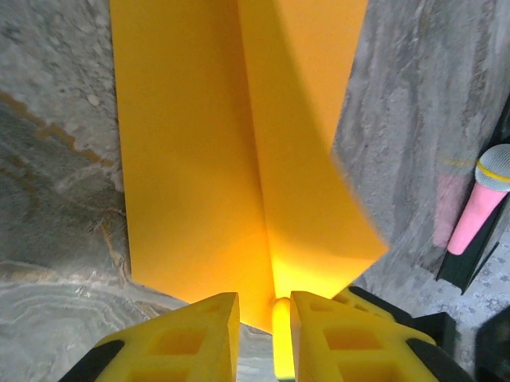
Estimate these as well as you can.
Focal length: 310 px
- Determine the lateral and vertical displacement of the end effector required to align it with the stick at column 283, row 342 in the gripper frame. (in metres)
- Right: 0.011 m / down: 0.066 m
- If the end effector should aim straight at the paper at column 199, row 159, what in-plane move is needed, in metres?
- Left: 0.021 m / up: 0.037 m
- How far in front of the tool tip does the paper at column 199, row 159 sit along the tool axis, ignoring sideways offset, in metres?
- About 0.029 m
- Determine the axial distance between the fingertips and the stick at column 283, row 342. (in metres)
- About 0.041 m
